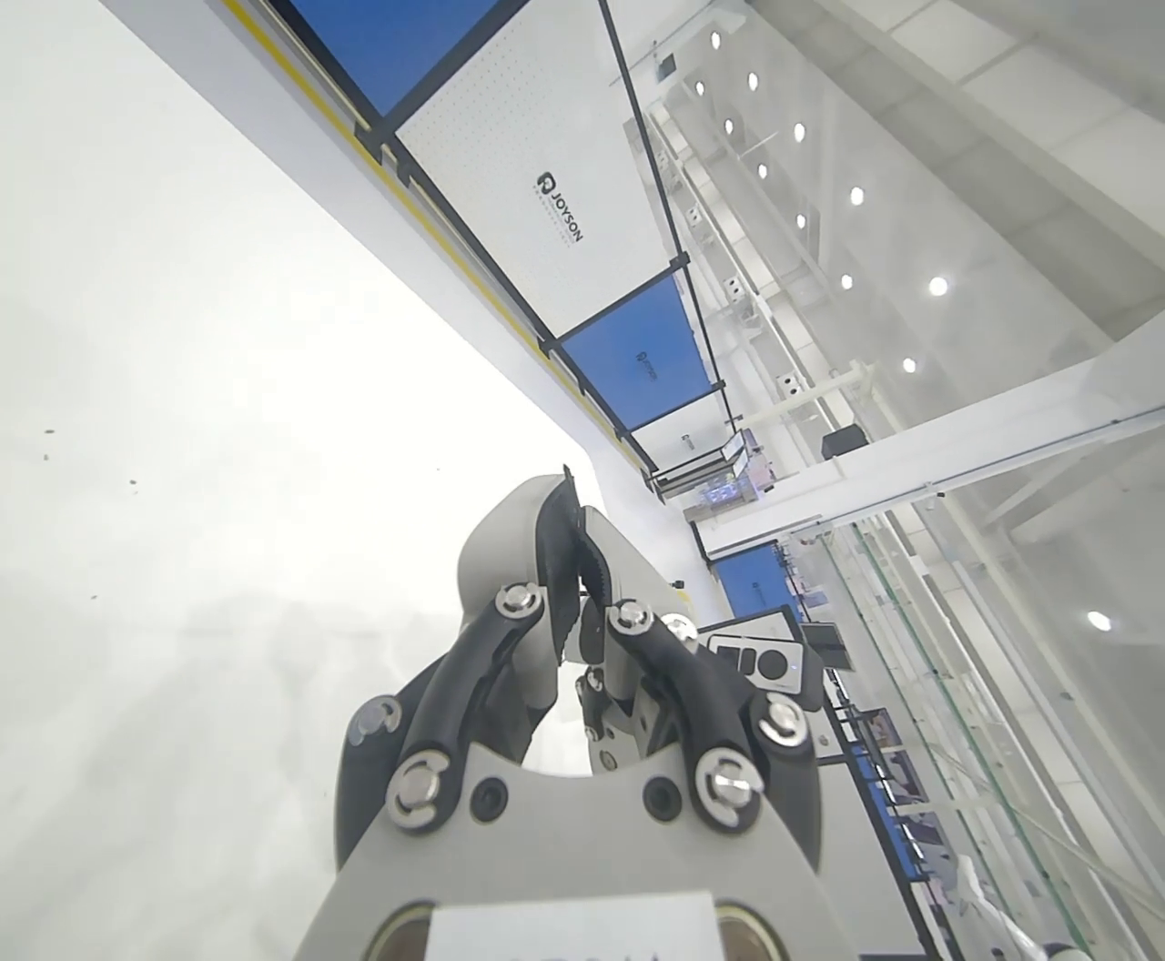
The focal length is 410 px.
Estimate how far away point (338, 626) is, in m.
0.228
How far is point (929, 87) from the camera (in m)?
3.007
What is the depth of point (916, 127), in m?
3.274
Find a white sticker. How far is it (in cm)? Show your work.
Position in the image: (641, 925)
Edges: (430, 926), (716, 926)
Size in the image = 716 − 430 = 286 px
Actual size ≈ 3.4 cm
Distance from the camera = focal length × actual size ÷ size in the image = 410 × 3.4 ÷ 286 = 4.9 cm
